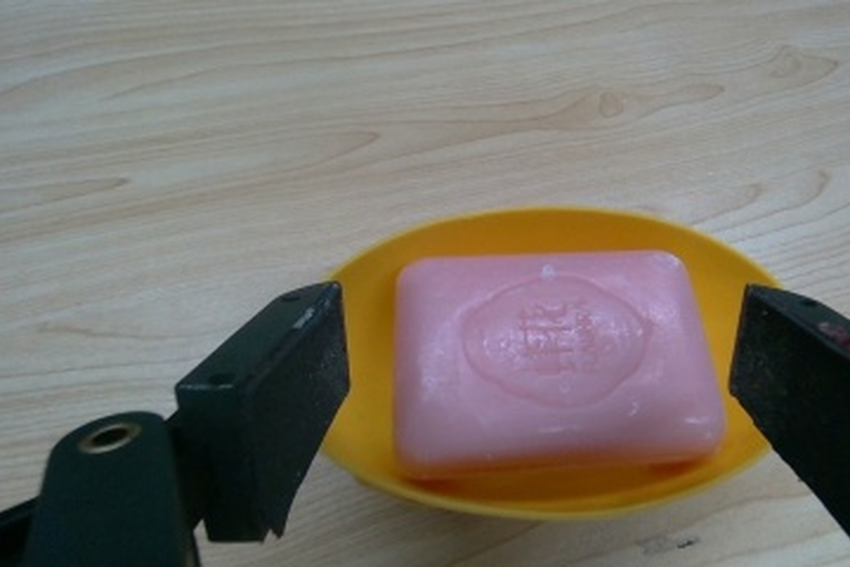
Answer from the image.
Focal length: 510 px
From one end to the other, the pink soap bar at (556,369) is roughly 7.4 cm.
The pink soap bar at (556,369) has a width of 5.0 cm.
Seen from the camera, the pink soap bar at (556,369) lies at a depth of 11.8 cm.
